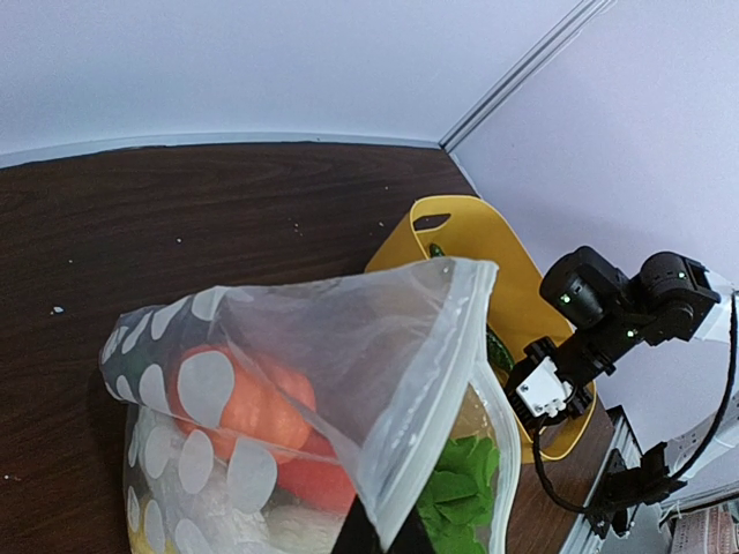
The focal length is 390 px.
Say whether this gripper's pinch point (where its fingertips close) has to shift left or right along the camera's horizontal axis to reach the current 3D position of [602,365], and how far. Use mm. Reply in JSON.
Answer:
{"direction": "right", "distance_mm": 237}

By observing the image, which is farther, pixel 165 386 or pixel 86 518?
pixel 86 518

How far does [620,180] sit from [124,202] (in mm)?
786

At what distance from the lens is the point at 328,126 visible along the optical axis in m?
0.59

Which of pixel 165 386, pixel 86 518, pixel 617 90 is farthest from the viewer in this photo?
pixel 617 90

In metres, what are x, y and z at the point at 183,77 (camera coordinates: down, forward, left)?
(-0.236, 0.353, 0.219)

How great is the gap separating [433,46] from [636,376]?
74.9 cm

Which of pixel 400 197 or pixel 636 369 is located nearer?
pixel 400 197

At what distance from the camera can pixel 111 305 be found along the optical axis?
0.28 metres

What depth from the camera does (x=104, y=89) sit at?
0.30m

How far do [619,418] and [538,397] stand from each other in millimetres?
535

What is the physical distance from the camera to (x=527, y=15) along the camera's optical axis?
1.762ft

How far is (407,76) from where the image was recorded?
56.8cm

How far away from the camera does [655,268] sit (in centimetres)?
31.8

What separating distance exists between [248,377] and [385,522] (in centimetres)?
9.6

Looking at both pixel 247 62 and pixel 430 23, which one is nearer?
pixel 247 62

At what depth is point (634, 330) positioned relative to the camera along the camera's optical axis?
1.078 ft

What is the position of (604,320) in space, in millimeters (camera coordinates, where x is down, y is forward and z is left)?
(32, 349, -229)

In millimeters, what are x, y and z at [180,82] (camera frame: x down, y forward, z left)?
(-232, 356, 223)

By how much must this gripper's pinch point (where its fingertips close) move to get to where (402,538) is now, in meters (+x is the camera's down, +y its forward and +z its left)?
(-0.006, -0.030, -0.003)

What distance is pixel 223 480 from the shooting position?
0.484ft

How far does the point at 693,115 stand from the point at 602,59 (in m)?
0.21

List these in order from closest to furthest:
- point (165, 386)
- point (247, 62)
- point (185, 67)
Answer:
point (165, 386) → point (185, 67) → point (247, 62)

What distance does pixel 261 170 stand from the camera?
459 mm

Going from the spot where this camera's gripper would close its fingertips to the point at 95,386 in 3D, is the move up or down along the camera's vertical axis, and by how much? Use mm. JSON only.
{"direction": "down", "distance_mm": 23}

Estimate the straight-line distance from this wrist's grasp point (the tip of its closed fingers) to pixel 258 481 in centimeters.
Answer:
7.2

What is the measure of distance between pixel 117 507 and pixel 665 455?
2.273ft
